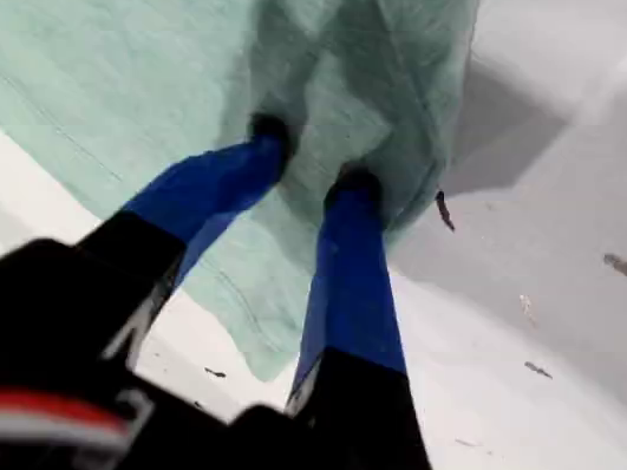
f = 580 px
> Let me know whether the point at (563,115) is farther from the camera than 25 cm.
no
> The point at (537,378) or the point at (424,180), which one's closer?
the point at (424,180)
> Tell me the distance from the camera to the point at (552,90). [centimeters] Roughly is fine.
12 cm
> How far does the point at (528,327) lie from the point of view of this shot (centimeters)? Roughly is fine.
16 cm
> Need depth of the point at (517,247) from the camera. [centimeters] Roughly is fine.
15 cm
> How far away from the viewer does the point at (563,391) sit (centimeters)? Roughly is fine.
16 cm
